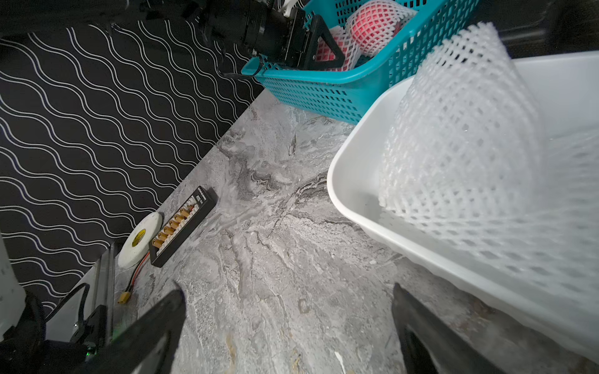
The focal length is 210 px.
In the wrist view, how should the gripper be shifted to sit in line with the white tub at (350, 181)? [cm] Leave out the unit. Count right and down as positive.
(+5, +0)

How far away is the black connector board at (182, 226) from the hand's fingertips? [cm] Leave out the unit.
34

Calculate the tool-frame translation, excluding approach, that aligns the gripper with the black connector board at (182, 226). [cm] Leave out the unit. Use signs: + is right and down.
(-19, +14)

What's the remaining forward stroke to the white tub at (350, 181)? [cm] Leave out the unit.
11

